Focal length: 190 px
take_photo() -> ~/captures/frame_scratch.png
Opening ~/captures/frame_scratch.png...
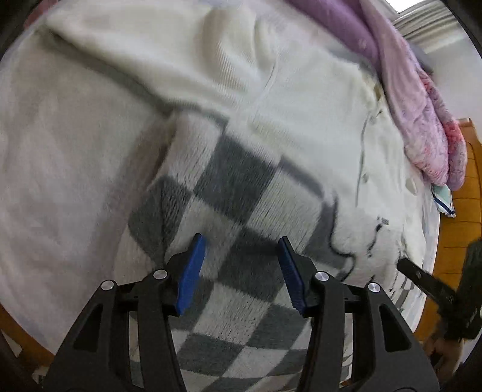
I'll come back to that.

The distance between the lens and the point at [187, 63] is 6 inches.
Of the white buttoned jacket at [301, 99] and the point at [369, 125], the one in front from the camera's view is the white buttoned jacket at [301, 99].
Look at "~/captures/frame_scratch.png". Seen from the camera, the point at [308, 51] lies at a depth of 9 inches.
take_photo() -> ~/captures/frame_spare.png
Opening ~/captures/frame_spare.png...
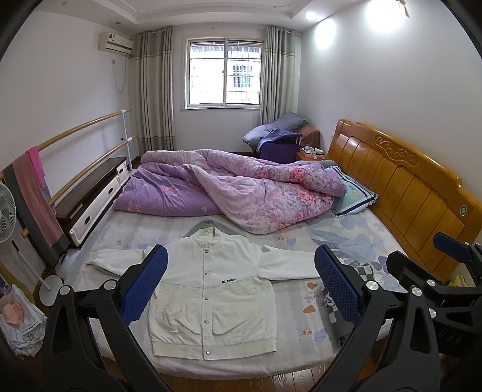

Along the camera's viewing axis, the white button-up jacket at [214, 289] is 29 inches out.
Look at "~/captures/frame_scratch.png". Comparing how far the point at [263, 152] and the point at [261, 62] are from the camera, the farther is the point at [261, 62].
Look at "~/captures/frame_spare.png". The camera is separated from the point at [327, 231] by 43 inches.
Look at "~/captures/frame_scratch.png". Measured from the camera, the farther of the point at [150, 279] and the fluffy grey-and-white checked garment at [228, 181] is the fluffy grey-and-white checked garment at [228, 181].
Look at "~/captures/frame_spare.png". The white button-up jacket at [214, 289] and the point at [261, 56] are 142 inches apart.
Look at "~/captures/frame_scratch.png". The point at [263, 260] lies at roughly 5 inches from the camera.
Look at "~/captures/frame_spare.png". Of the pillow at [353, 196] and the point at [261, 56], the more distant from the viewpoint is the point at [261, 56].
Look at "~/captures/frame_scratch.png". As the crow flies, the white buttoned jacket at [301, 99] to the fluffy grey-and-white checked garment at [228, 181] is 7 inches.
